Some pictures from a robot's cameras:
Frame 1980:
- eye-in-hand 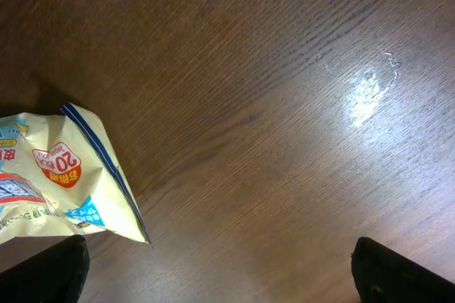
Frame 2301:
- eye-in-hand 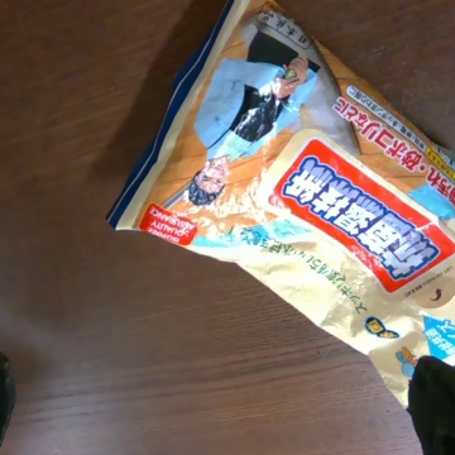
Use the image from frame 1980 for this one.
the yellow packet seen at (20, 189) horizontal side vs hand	Left
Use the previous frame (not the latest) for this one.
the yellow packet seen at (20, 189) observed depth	20 centimeters
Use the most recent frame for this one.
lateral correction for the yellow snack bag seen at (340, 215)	Right
